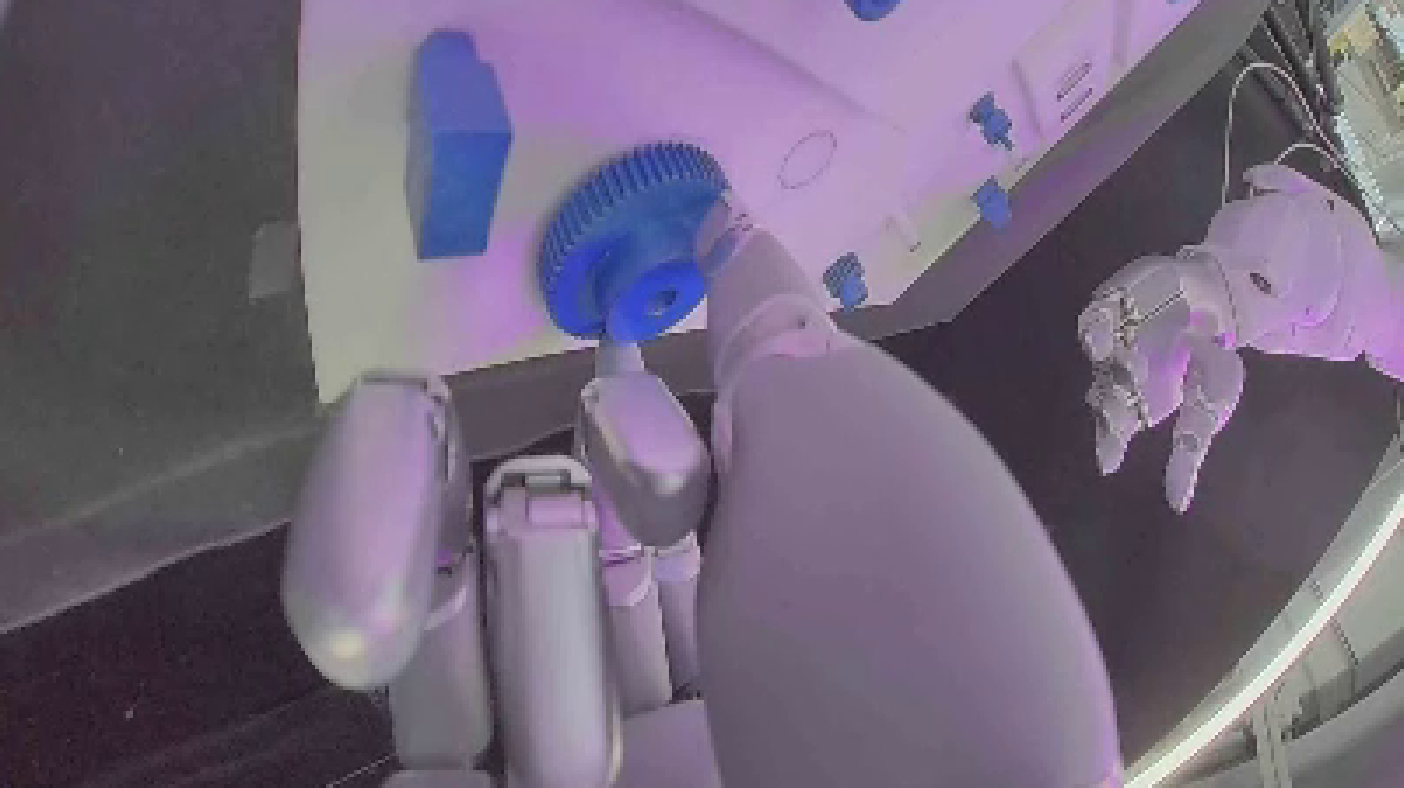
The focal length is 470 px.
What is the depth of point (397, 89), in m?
0.06
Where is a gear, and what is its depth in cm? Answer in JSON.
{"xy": [628, 246], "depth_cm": 11.3}
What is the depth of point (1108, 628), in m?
0.86
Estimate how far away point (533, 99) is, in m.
0.08
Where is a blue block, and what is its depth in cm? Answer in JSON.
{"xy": [460, 141], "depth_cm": 5.2}
